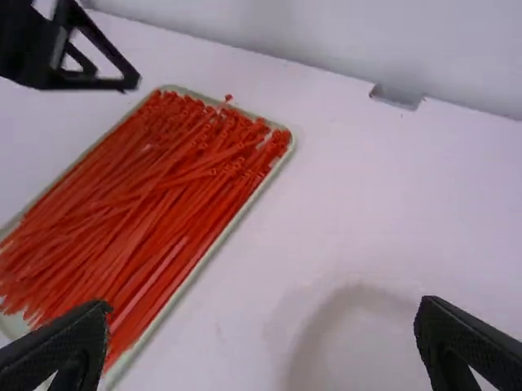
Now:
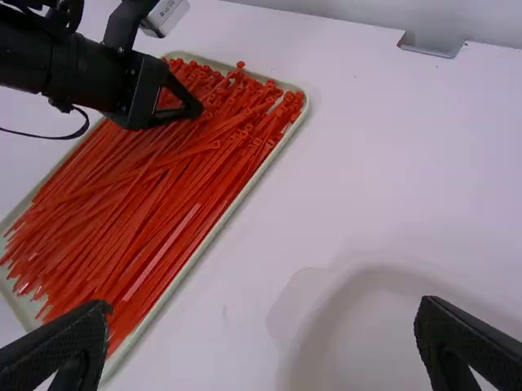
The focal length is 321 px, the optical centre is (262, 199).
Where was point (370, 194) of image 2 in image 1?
[348, 223]
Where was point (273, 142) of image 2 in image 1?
[263, 175]
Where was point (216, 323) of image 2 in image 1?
[212, 339]
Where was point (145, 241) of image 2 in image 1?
[143, 262]
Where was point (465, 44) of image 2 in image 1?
[423, 99]
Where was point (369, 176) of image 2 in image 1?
[347, 207]
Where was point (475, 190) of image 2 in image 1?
[433, 221]
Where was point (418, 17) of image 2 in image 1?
[386, 73]
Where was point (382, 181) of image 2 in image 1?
[358, 212]
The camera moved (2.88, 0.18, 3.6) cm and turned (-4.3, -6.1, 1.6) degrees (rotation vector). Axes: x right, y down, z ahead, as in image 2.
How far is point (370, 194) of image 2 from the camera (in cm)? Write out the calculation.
Same point in image 1: (348, 223)
Lens distortion: small
Without the rotation = (348, 223) rotated by (4.3, 6.1, -1.6) degrees = (386, 196)
Disparity in x = 386 - 370 = 16 px
Pixels from centre = 386 - 262 = 124 px
Depth = (focal length × move right - pixels from centre × move ahead) / disparity = (321 × 2.88 - 124 × 3.6) / 16 = (924.48 - 446.4) / 16 = 478.08 / 16 = 29.9 cm
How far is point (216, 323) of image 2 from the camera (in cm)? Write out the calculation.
Same point in image 1: (212, 339)
Lens distortion: small
Without the rotation = (212, 339) rotated by (4.3, 6.1, -1.6) degrees = (251, 311)
Disparity in x = 251 - 216 = 35 px
Pixels from centre = 251 - 262 = -11 px
Depth = (focal length × move right - pixels from centre × move ahead) / disparity = (321 × 2.88 - (-11) × 3.6) / 35 = (924.48 - (-39.6)) / 35 = 964.08 / 35 = 27.5 cm
